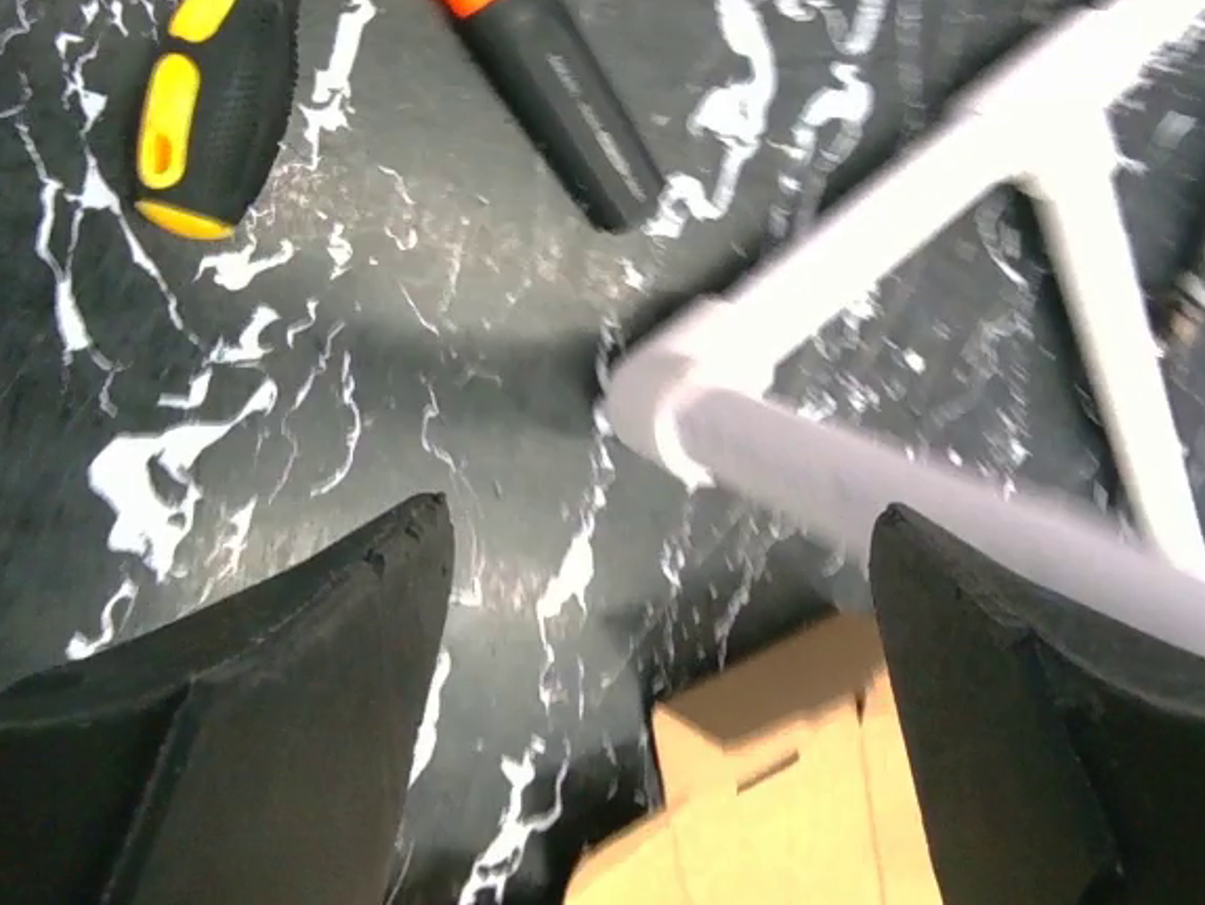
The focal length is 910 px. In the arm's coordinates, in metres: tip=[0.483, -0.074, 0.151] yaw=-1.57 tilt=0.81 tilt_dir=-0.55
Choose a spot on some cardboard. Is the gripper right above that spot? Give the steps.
Cardboard: at (790, 819)
Where the gripper would land: (440, 385)
Error right in the image ≈ 0.133 m
Error up in the image ≈ -0.191 m
Image right, in the arm's axes = (cos(yaw), sin(yaw)) = (cos(-1.57), sin(-1.57)) = (0.001, -1.000)
Image up, in the arm's axes = (-sin(yaw), cos(yaw)) = (1.000, 0.001)
Move = error right × image right + error up × image up = 0.133 × (0.001, -1.000) + (-0.191) × (1.000, 0.001) = (-0.191, -0.133) m
Goal = tip + move = (0.483, -0.074) + (-0.191, -0.133) = (0.292, -0.207) m
Distance to move = √((-0.191)² + (-0.133)²) = 0.233 m
Lined up (within 0.02 m)? 0.233 ≥ 0.02, so no
